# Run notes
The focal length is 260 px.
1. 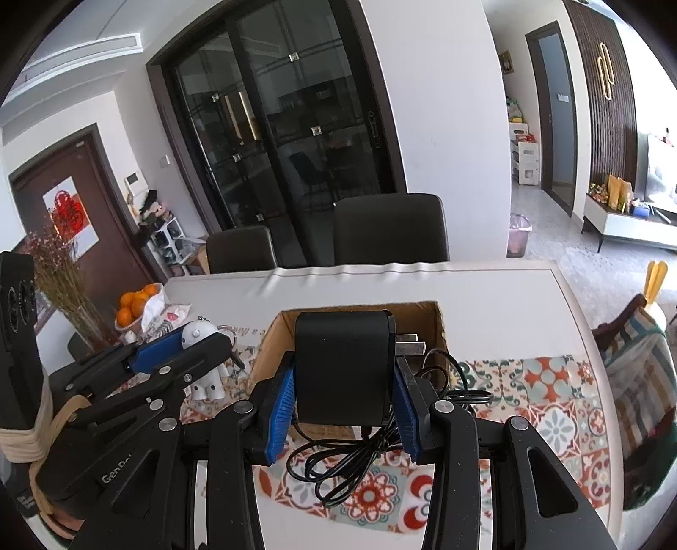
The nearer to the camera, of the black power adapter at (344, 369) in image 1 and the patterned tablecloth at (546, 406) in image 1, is the black power adapter.
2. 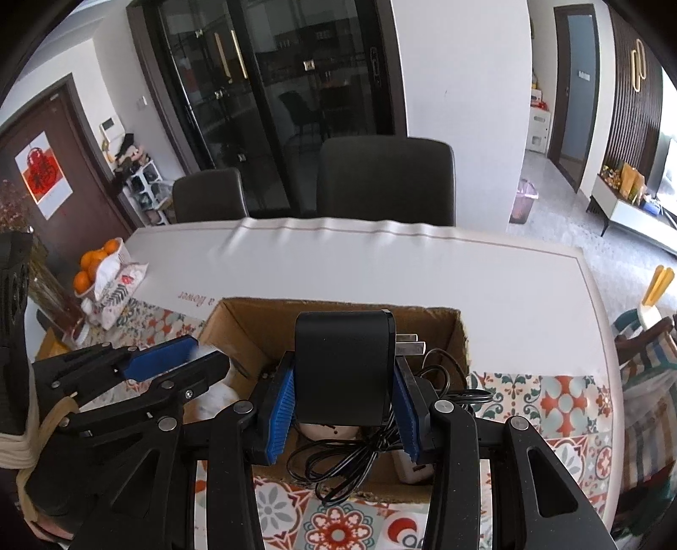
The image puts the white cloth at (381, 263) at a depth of forty-six centimetres.
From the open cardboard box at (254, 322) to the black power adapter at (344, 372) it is nineteen centimetres.
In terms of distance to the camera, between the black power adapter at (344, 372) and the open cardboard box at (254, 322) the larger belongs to the open cardboard box.
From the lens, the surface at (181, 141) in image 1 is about one hundred forty-seven centimetres away.
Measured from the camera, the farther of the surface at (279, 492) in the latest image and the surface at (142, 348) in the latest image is the surface at (142, 348) in the latest image.
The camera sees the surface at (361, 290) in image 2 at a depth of forty-three centimetres.
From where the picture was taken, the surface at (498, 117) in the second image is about eighty-four centimetres away.
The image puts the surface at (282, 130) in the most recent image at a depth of one hundred thirty-one centimetres.
